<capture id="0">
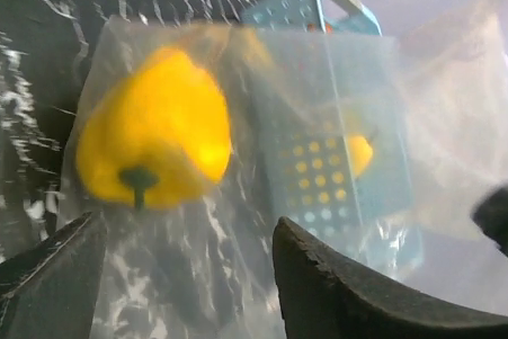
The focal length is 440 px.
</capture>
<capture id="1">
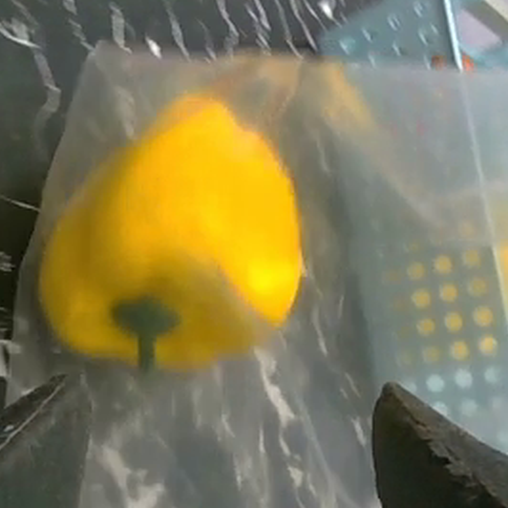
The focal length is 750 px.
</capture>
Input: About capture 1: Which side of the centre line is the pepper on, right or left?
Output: Left
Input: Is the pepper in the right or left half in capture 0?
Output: Left
